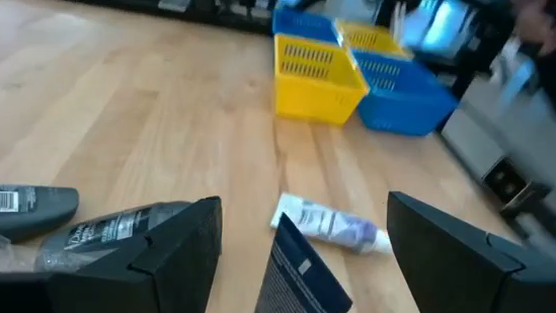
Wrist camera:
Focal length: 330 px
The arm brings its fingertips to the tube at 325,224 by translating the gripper 3.1 cm to the right, 9.1 cm down and 12.5 cm forward.
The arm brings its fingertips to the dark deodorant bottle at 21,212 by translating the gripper 17.0 cm to the left, 5.4 cm down and 8.2 cm forward.
